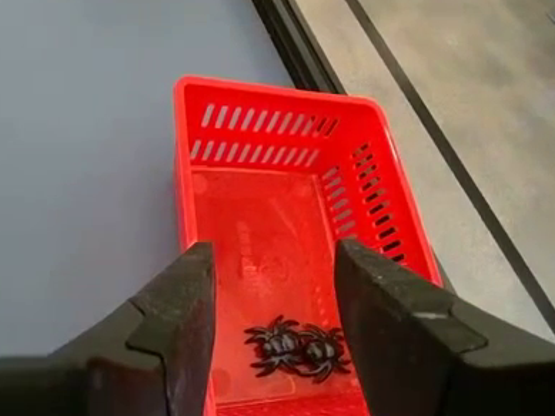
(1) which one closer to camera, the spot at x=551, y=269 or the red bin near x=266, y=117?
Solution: red bin near x=266, y=117
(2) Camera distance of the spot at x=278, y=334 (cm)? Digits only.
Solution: 22.7
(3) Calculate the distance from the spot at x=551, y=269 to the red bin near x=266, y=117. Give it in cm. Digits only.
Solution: 169.7
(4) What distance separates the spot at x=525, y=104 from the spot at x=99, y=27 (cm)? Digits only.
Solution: 215.7
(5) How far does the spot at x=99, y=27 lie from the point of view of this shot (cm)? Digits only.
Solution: 26.8
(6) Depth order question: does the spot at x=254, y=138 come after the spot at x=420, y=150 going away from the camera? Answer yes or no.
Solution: No
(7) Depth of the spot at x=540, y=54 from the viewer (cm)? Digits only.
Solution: 233.1
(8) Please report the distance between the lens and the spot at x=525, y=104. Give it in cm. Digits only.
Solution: 206.0
